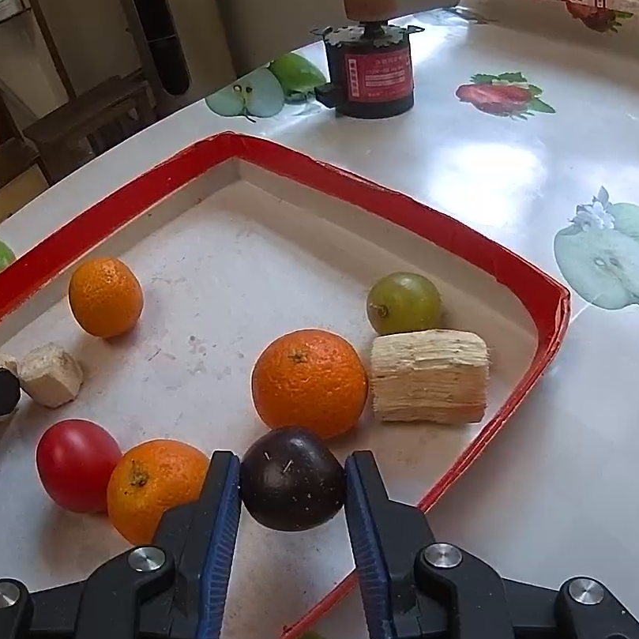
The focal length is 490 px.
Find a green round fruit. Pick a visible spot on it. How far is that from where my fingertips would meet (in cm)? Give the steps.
Where the fingertips would meet: at (291, 474), depth ≈ 12.9 cm
Green round fruit: at (404, 303), depth ≈ 16.3 cm
Forward = object depth - fingertip depth = 16.3 - 12.9 = 3.4 cm
Right of the fingertips ≈ 3.9 cm
Down from the fingertips ≈ -4.9 cm
Total distance = √(forward² + right² + down²) = √(3.4² + 3.9² + (-4.9)²) = 7.1 cm
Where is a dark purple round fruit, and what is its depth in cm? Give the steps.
Pixel: (293, 489)
Edges: (259, 439), (320, 524)
Size in pixels = √((320 - 259)² + (524 - 439)²) = 105 px
Actual size ≈ 2.5 cm
Distance from the camera = focal length × actual size / size in pixels = 490 × 2.5 / 105 = 11.7 cm
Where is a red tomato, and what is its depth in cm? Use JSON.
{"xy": [76, 465], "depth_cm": 13.8}
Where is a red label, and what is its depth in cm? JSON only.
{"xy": [372, 70], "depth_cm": 27.3}
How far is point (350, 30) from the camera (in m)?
0.285
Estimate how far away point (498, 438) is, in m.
0.150
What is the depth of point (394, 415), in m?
0.151
